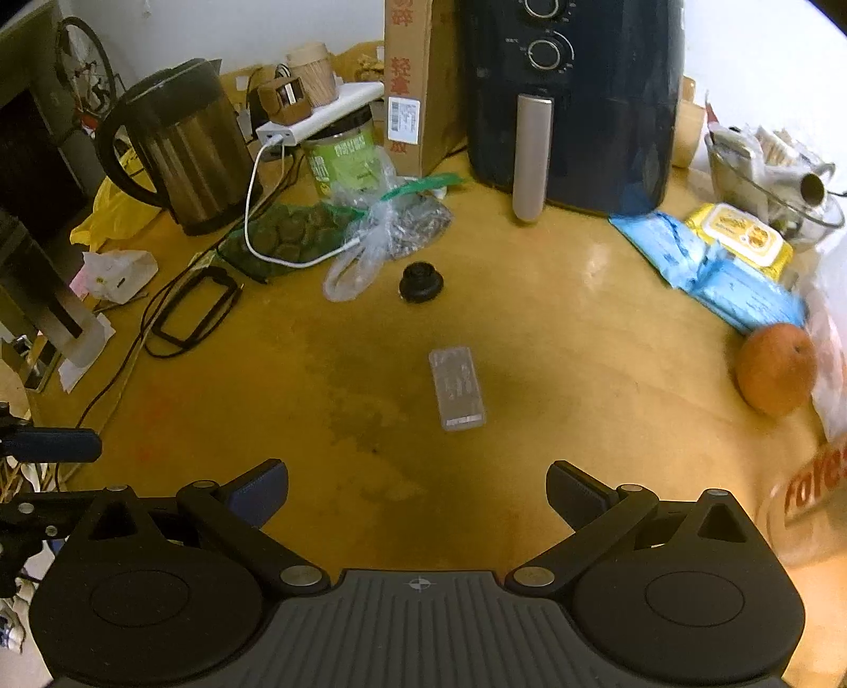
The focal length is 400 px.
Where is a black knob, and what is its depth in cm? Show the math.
Location: (420, 282)
Edge pixels: (399, 282), (443, 282)
Span in the image = 443 - 399 = 44 px
Physical span ≈ 4.1 cm
Depth = focal length * physical span / span in the image = 400 * 4.1 / 44 = 37.3 cm
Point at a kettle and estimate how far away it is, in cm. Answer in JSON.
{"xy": [180, 148], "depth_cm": 42.5}
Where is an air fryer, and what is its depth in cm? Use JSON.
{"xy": [572, 101], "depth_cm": 30.2}
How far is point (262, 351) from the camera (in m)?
0.359
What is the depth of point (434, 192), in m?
0.460
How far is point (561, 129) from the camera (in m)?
0.335
